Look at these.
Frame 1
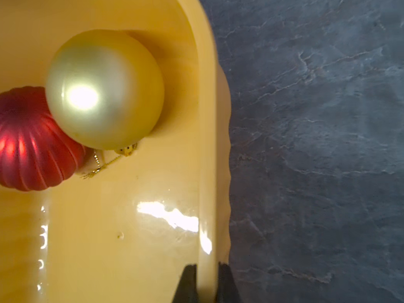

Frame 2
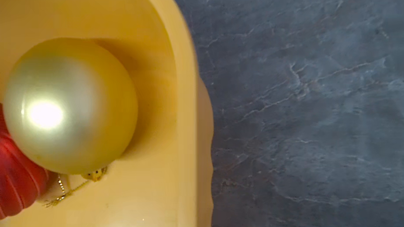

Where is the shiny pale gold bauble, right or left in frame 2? Left
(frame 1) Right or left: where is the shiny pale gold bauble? Left
